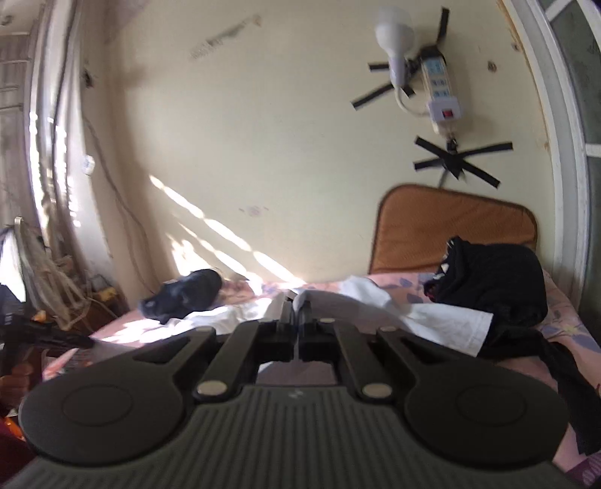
Query: hey which is further back, point (95,266) or point (249,330)
Result: point (95,266)
Query: Can you tell how far point (456,266) is from the camera? (in cm) Number only.
Result: 44.4
Query: What's the camera's distance to point (375,377)? (in cm) Number only.
Result: 6.1
Query: How far off is point (456,266) from point (516,304)? (in cm) Number only.
Result: 14.8
Query: Looking at this photo, what's the depth of point (432,240)? (in cm) Number only.
Result: 54.6
Query: the camera and point (461,186) more than 32cm apart? Return a boolean.
Result: true
